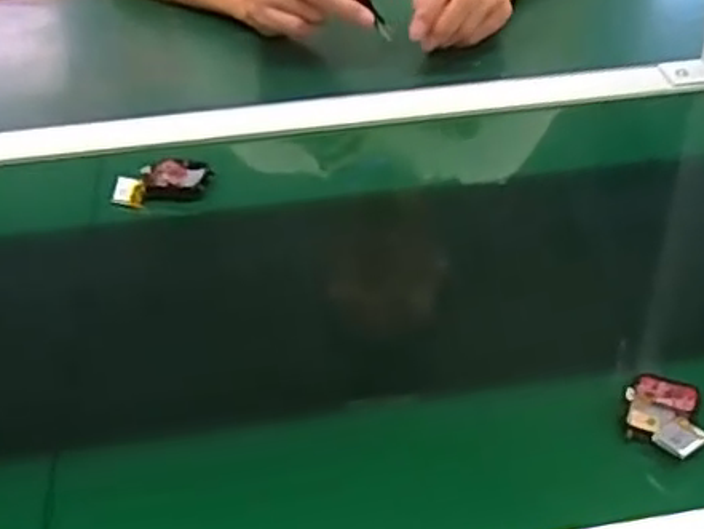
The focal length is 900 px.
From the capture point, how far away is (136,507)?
1.525 feet

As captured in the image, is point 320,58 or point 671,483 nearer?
point 671,483

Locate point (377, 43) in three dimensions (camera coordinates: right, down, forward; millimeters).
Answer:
(27, -207, 860)

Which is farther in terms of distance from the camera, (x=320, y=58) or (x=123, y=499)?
(x=320, y=58)

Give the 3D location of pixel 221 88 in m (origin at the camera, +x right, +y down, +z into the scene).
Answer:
(-0.118, -0.162, 0.853)

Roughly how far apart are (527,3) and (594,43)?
80 millimetres

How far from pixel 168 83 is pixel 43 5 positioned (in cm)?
16.9

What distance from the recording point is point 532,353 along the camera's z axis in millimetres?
1314

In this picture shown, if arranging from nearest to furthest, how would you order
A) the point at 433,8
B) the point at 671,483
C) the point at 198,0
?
the point at 671,483
the point at 433,8
the point at 198,0

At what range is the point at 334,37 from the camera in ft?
2.82

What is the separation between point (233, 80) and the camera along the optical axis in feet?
2.80

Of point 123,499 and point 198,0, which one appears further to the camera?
point 198,0

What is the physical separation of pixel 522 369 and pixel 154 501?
0.92 meters

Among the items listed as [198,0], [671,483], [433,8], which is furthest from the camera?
[198,0]

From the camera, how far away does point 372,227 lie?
1.12 m

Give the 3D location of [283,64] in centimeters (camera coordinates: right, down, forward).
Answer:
(-6.1, -18.6, 85.8)

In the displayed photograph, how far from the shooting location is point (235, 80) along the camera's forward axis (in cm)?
85.3

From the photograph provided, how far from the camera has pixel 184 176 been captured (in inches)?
25.47

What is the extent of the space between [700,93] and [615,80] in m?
0.07

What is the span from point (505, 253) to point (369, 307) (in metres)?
0.27

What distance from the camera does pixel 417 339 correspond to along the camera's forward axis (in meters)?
1.23

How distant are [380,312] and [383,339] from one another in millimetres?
42

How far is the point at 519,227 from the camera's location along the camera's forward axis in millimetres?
1301
